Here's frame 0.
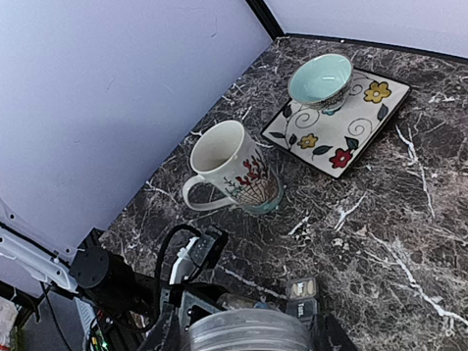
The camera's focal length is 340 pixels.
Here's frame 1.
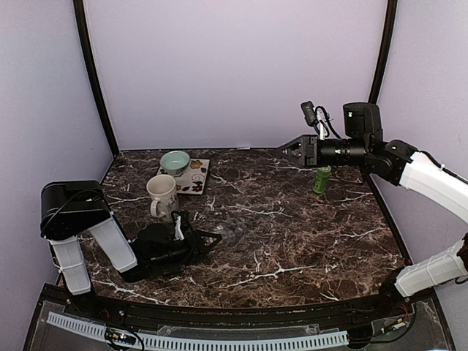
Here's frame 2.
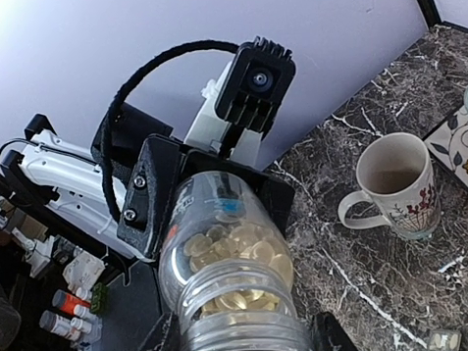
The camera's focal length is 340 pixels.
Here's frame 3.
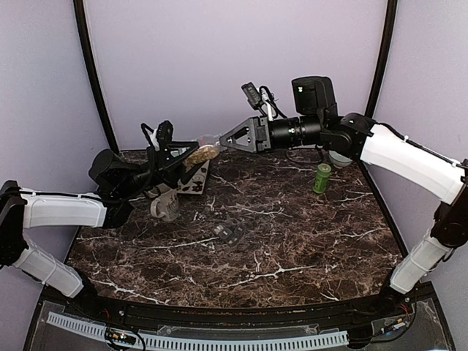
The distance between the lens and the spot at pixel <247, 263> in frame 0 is 50 centimetres.
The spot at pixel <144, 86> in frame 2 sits 63 centimetres from the camera.
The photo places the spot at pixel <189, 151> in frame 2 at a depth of 21 centimetres.
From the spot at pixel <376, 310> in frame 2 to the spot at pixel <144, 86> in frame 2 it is 56 centimetres.
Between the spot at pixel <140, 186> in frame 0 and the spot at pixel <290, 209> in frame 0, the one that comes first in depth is the spot at pixel <290, 209> in frame 0.
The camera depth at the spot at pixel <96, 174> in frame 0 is 77 centimetres.
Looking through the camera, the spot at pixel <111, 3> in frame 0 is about 64 centimetres away.
